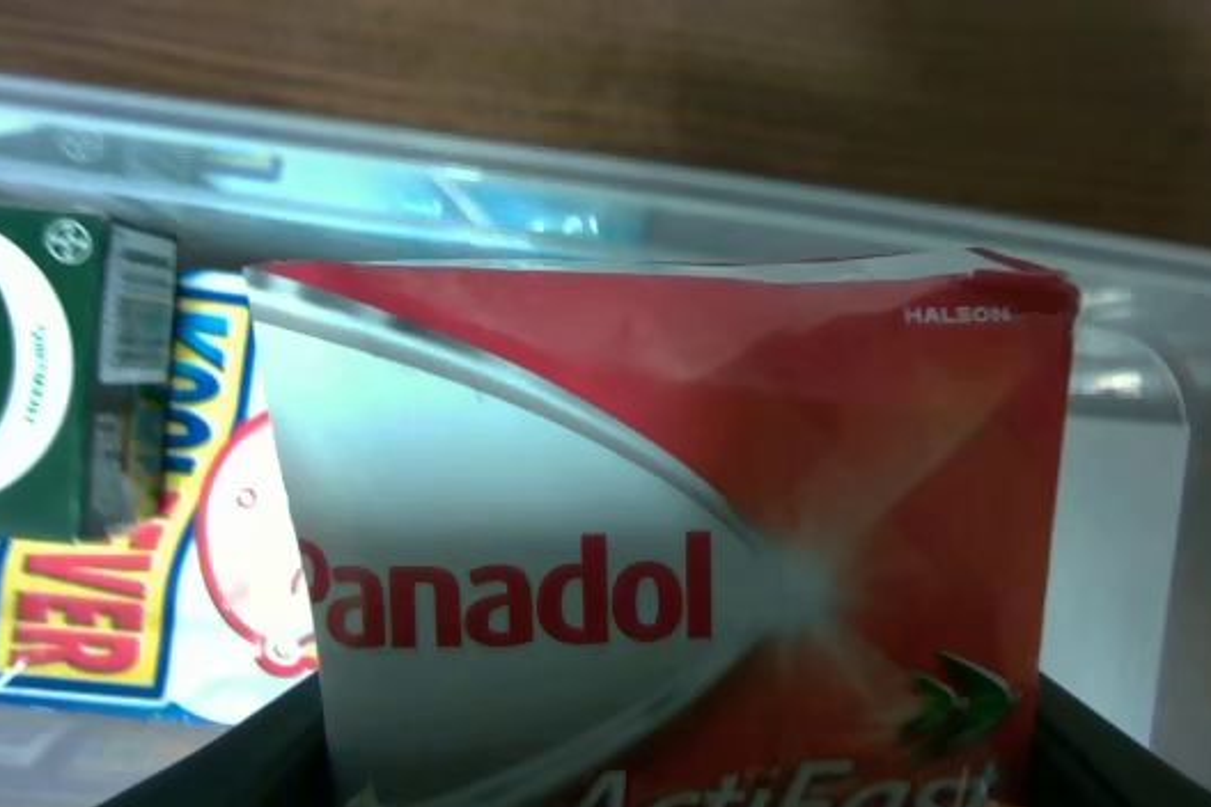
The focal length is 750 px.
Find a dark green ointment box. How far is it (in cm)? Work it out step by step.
Pixel: (65, 276)
Opposite edges: (66, 214), (66, 537)
Size in pixels = 537 - 214 = 323 px
Physical size ≈ 6.1 cm
Distance from the camera = focal length · physical size / size in pixels = 750 · 6.1 / 323 = 14.2 cm
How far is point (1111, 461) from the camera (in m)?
0.21
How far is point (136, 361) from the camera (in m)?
0.15
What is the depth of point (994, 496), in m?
0.06
